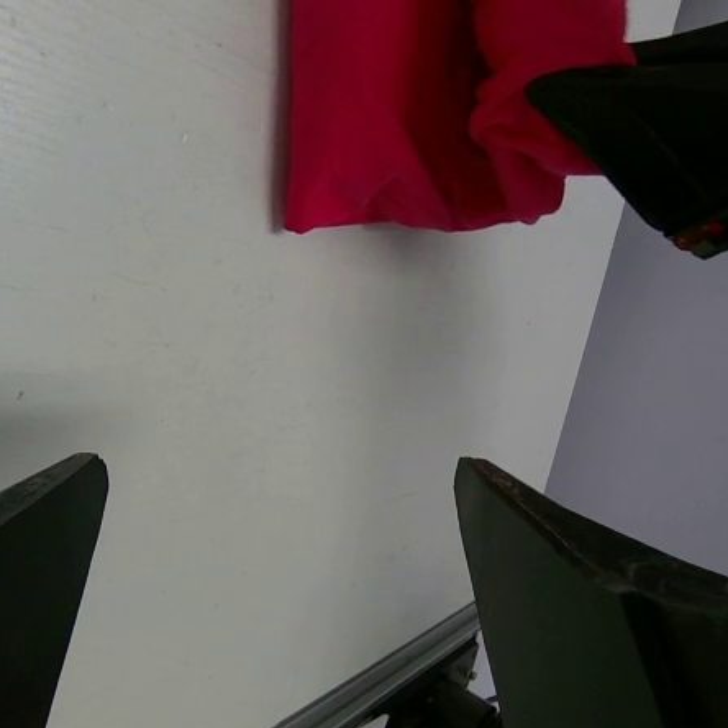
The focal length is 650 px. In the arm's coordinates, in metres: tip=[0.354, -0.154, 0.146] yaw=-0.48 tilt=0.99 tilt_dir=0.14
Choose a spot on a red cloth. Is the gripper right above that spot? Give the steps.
Red cloth: pixel (409, 138)
Where the gripper would land: (2, 361)
Error right in the image ≈ 0.180 m
Error up in the image ≈ 0.074 m
Image right, in the arm's axes = (cos(yaw), sin(yaw)) = (cos(-0.48), sin(-0.48)) = (0.887, -0.462)
Image up, in the arm's axes = (-sin(yaw), cos(yaw)) = (0.462, 0.887)
Move = error right × image right + error up × image up = 0.180 × (0.887, -0.462) + 0.074 × (0.462, 0.887) = (0.194, -0.018) m
Target = tip + move = (0.354, -0.154) + (0.194, -0.018) = (0.548, -0.172) m
Distance to move = √(0.194² + (-0.018)²) = 0.195 m
Lined up (within 0.02 m)? 0.195 ≥ 0.02, so no
